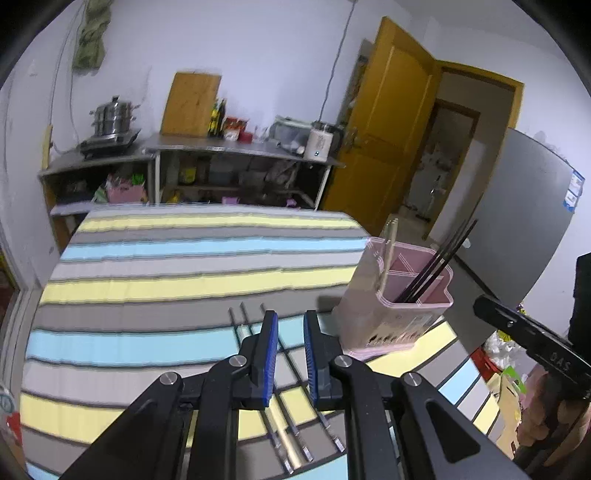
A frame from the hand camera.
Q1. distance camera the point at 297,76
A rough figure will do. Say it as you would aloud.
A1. One hundred twenty-four centimetres.

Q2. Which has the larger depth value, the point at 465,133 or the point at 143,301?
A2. The point at 465,133.

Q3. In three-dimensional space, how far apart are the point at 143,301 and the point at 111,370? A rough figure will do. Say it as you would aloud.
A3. Twelve centimetres.

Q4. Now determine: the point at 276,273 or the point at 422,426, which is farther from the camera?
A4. The point at 276,273.

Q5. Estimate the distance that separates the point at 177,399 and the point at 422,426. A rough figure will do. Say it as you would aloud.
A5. Seven centimetres.

